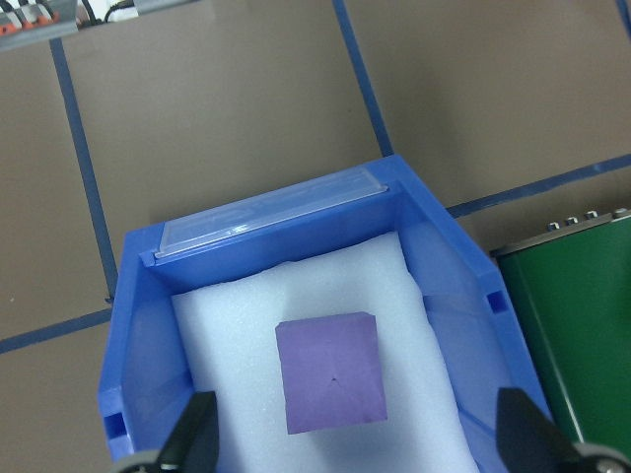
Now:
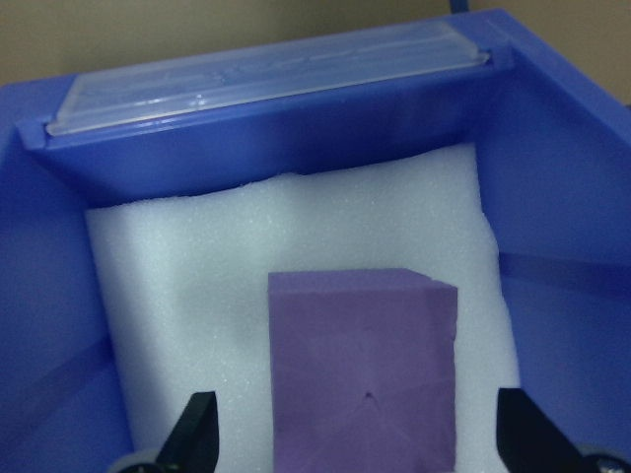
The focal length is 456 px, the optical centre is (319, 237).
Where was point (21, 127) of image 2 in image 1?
[142, 256]
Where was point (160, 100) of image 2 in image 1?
[211, 233]
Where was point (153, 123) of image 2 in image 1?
[208, 246]
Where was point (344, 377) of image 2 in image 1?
[319, 370]
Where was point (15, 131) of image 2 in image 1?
[139, 258]
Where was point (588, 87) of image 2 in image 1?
[432, 203]
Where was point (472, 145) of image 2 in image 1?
[396, 232]
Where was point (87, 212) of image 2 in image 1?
[172, 297]
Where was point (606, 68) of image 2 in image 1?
[488, 168]
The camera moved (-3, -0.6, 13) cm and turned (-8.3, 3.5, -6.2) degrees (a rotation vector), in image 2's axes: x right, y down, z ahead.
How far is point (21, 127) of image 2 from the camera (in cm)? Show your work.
Same point in image 1: (142, 256)
Lens distortion: small
Without the rotation = (142, 256) rotated by (8.3, -3.5, 6.2) degrees = (110, 168)
Parallax in x = 110 - 21 = 89 px
Pixels from centre = 110 - 319 = -209 px
Depth = (focal length * move right - pixels from centre * move ahead) / parallax = (456 * (-3) - (-209) * 13) / 89 = (-1368 - (-2717)) / 89 = 1349 / 89 = 15.2 cm
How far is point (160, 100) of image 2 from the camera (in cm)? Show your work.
Same point in image 1: (211, 233)
Lens distortion: small
Without the rotation = (211, 233) rotated by (8.3, -3.5, 6.2) degrees = (184, 152)
Parallax in y = 152 - 100 = 52 px
Pixels from centre = 152 - 237 = -85 px
Depth = (focal length * move down - pixels from centre * move ahead) / parallax = (456 * (-0.6) - (-85) * 13) / 52 = (-273.6 - (-1105)) / 52 = 831.4 / 52 = 16.0 cm
